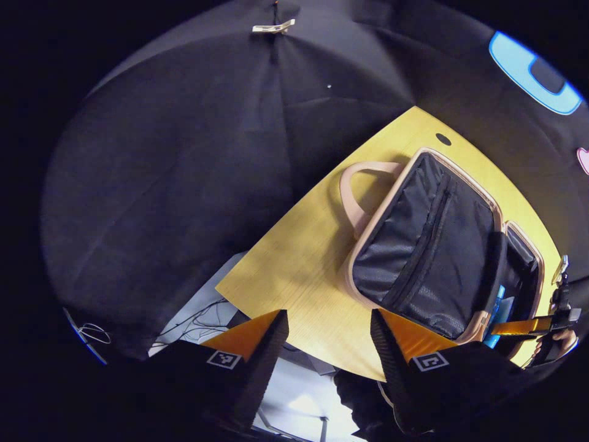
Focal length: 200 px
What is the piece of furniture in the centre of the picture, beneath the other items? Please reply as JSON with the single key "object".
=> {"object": "table"}
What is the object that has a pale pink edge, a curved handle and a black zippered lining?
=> An open suitcase
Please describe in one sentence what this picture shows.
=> A wide-angle view past two dark gripper fingers shows an open case with a black lining lying on a wooden table, with dark fabric behind it.
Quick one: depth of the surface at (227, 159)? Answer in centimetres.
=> 40.9
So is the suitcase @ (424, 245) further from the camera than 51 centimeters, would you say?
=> No
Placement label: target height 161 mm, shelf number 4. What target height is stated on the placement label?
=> 161 mm
